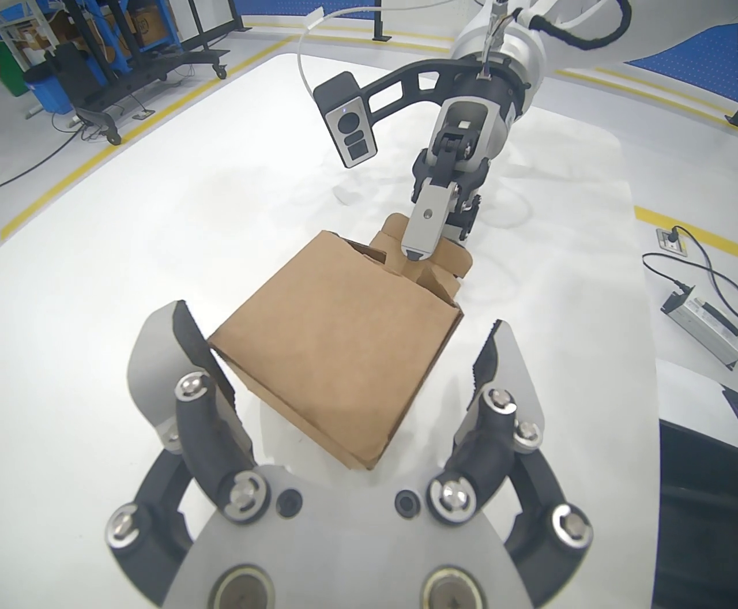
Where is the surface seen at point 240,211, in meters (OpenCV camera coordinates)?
(-0.114, -0.099, 0.277)

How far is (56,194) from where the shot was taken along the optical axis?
1.327m

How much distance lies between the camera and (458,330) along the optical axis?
0.214 metres

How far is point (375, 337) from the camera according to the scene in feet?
0.388

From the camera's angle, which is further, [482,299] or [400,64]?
[400,64]

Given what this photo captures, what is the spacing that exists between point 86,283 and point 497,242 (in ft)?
1.238

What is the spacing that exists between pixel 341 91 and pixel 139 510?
257 millimetres

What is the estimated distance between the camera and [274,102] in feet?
1.302

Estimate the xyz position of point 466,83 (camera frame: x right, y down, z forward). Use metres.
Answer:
(0.085, -0.168, 0.197)

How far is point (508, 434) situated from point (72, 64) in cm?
250.4

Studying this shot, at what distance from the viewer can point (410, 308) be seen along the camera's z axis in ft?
0.410

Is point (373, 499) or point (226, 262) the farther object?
point (226, 262)

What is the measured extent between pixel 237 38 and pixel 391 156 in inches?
139.64

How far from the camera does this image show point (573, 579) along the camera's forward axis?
0.442ft

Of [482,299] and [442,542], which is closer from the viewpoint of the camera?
[442,542]

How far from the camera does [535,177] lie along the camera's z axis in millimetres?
319

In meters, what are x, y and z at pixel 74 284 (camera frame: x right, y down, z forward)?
(-0.245, -0.022, 0.229)

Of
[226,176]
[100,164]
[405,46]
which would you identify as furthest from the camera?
[405,46]

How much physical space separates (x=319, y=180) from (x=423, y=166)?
15.0cm

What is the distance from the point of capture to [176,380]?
3.47 inches

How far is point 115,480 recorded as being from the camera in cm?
15.5

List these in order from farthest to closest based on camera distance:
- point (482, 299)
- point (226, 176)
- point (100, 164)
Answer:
point (100, 164) → point (226, 176) → point (482, 299)

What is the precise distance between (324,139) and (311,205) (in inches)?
5.07
